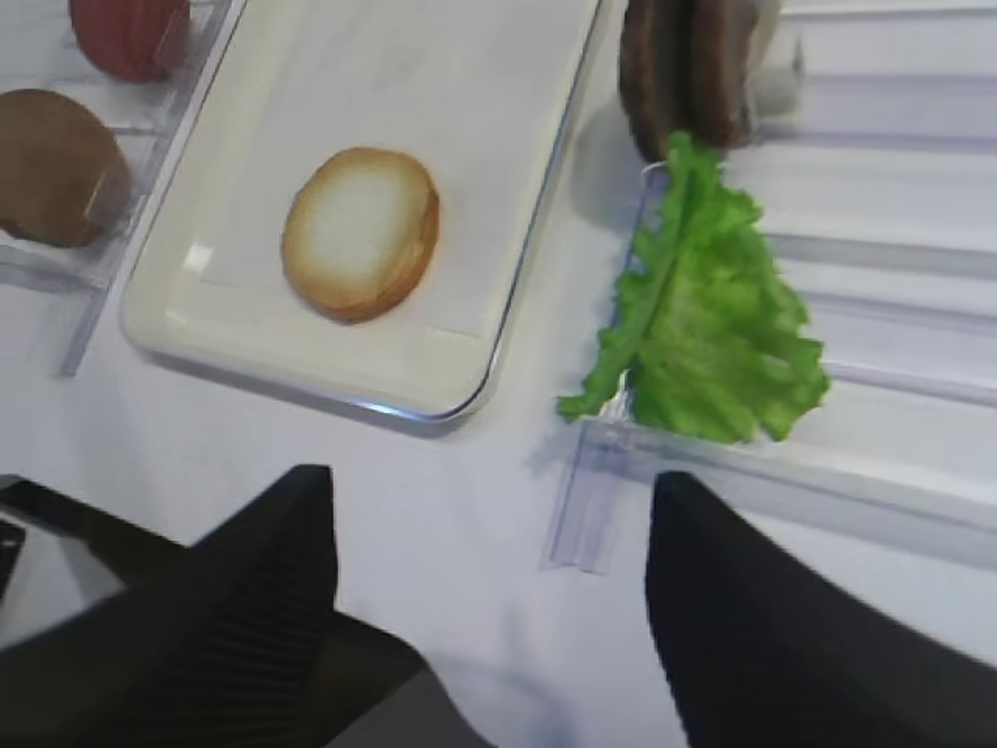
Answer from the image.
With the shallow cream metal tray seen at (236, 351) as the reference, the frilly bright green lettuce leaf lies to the right in the picture.
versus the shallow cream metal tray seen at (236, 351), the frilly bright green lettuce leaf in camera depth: closer
